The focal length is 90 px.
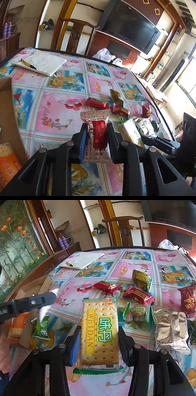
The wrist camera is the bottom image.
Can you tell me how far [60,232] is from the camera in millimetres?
1252

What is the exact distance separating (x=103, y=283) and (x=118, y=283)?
0.137ft

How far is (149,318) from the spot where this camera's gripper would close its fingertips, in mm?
97

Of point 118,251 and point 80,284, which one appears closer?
point 80,284

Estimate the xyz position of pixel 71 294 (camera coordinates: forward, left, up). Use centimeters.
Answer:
(26.6, 7.9, 1.1)

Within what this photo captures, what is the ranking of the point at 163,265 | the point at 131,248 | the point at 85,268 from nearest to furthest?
the point at 163,265
the point at 85,268
the point at 131,248

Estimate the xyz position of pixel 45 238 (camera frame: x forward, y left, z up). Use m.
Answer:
(1.025, 0.788, 0.917)

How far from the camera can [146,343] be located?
121 mm

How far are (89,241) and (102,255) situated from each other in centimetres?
130.5

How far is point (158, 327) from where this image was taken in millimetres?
116

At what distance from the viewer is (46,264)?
1136mm

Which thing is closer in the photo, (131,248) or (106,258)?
(106,258)

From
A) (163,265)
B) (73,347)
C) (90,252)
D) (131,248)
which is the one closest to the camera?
(73,347)

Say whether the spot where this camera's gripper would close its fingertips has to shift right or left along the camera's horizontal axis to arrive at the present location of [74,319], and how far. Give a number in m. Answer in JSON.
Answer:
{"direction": "left", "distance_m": 0.055}

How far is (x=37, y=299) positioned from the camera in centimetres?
11.3

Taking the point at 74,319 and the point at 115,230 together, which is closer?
the point at 74,319

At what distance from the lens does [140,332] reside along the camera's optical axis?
139 mm

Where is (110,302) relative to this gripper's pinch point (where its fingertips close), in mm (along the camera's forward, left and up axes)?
(0, -15, 39)

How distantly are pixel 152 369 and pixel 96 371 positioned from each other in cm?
8.7

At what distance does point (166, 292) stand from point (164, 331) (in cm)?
11.7

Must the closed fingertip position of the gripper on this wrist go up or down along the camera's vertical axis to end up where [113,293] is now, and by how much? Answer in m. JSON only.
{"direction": "up", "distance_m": 0.055}

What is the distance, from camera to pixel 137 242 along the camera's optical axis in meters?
1.17

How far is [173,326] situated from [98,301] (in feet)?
0.41

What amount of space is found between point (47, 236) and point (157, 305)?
1.68 m

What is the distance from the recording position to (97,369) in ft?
0.25

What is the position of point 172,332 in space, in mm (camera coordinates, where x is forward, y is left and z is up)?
(96, -111, -48)

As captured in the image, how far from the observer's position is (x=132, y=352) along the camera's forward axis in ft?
0.22
